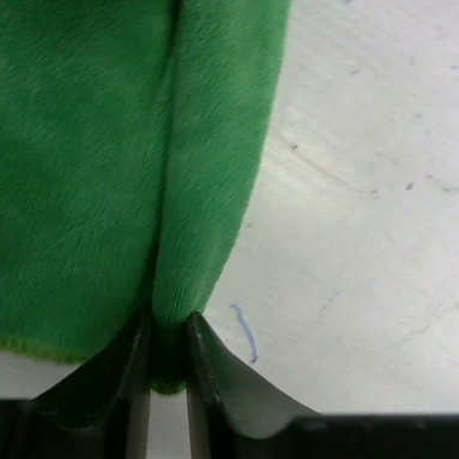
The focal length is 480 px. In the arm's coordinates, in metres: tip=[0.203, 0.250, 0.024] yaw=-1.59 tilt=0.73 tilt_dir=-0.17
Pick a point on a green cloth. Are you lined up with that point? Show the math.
Green cloth: pixel (18, 150)
Spot straight below the gripper: (167, 323)
Offset right in the image ≈ -0.046 m
Offset up in the image ≈ 0.053 m
Image right, in the arm's axes = (cos(yaw), sin(yaw)) = (cos(-1.59), sin(-1.59)) = (-0.019, -1.000)
Image up, in the arm's axes = (-sin(yaw), cos(yaw)) = (1.000, -0.019)
Move = offset right × image right + offset up × image up = -0.046 × (-0.019, -1.000) + 0.053 × (1.000, -0.019) = (0.054, 0.045) m
Goal = tip + move = (0.203, 0.250) + (0.054, 0.045) = (0.257, 0.295) m
Length of the move = √(0.054² + 0.045²) = 0.070 m
Lined up (within 0.02 m)? 0.070 ≥ 0.02, so no
